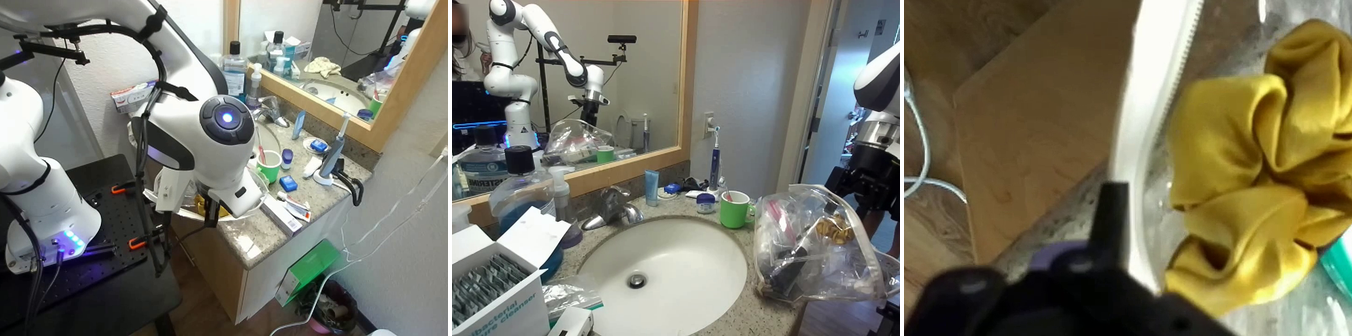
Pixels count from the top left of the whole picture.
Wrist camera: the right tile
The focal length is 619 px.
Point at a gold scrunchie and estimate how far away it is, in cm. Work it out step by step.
Position in the image: (1271, 161)
Edge pixels: (1264, 304), (1278, 41)
Span in pixels = √((1278 − 1264)² + (304 − 41)²) = 263 px
Actual span ≈ 8.1 cm
Distance from the camera = focal length × actual span / span in pixels = 619 × 8.1 / 263 = 19.1 cm
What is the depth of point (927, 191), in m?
1.04
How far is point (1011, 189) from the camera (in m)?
0.42
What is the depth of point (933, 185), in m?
1.04
